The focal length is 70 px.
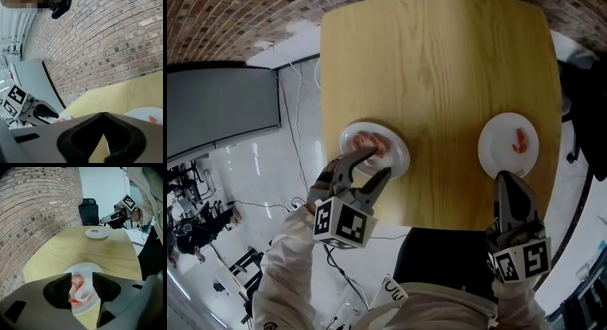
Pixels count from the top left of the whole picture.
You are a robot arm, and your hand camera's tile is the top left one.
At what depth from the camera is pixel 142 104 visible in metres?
0.172

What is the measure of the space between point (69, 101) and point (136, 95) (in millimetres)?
1288

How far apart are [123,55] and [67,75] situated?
2.724 ft

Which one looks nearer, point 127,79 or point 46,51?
point 127,79

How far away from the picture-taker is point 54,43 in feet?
3.449

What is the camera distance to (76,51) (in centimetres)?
83.1

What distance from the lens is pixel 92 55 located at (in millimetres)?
719

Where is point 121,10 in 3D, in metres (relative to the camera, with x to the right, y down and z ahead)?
(0.286, -0.582, 0.372)

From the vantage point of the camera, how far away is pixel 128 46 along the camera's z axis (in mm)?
466

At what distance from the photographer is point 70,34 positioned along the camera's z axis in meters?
0.798

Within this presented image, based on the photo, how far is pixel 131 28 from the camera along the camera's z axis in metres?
0.391

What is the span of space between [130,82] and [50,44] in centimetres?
127.6

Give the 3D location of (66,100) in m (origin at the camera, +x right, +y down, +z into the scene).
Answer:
(-0.291, 0.367, 1.439)

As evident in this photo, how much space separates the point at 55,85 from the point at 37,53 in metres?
0.866

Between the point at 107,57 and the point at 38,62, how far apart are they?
1.319m

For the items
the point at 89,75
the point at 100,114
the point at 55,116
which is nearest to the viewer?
the point at 100,114

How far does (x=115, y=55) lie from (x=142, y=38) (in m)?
0.271

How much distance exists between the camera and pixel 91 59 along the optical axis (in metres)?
0.747

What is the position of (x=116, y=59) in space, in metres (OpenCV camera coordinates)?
(0.304, -0.196, 0.581)

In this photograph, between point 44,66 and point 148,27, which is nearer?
point 148,27

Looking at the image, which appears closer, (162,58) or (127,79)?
(162,58)

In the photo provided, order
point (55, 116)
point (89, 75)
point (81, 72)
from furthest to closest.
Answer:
point (81, 72)
point (89, 75)
point (55, 116)

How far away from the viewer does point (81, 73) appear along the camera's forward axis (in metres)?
0.912
